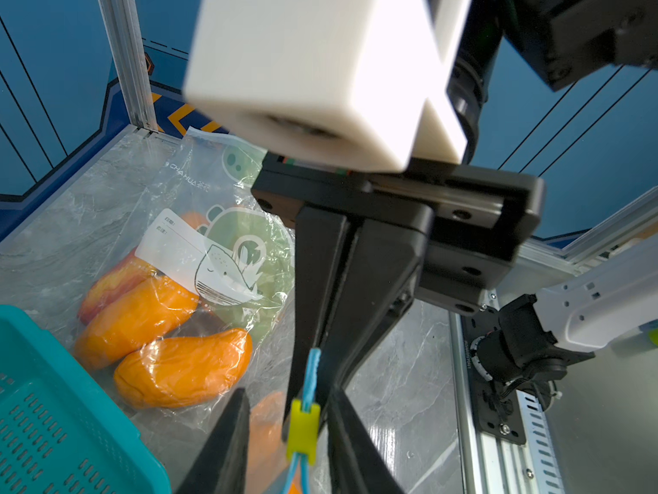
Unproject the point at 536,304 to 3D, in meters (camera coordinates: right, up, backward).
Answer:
(0.257, -0.066, -0.408)

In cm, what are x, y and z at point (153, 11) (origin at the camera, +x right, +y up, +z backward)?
(-31.9, 40.2, -47.6)

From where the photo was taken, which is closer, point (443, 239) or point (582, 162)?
point (443, 239)

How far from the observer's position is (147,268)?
32.0cm

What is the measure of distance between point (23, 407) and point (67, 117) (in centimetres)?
43.2

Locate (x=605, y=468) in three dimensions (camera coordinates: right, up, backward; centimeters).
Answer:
(38.5, -29.2, -47.9)

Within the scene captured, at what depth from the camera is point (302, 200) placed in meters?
0.110

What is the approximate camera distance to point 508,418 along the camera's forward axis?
18.27 inches

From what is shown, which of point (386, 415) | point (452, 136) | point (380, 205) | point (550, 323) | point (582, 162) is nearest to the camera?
point (452, 136)

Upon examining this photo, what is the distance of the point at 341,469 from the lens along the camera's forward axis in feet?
0.255

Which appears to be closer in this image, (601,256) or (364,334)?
(364,334)

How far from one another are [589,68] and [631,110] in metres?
0.546

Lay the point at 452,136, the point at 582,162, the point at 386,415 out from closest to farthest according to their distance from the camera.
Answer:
1. the point at 452,136
2. the point at 386,415
3. the point at 582,162

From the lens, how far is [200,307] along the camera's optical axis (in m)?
0.351

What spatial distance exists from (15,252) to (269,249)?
38.4 centimetres

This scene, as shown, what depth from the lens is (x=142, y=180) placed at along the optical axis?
0.507 metres

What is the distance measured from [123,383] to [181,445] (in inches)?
3.81

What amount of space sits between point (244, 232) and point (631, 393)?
0.692 meters

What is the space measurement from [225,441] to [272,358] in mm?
360

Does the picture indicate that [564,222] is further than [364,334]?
Yes

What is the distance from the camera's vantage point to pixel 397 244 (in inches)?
3.85

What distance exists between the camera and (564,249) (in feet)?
2.439

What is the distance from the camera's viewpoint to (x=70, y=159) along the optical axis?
476 mm
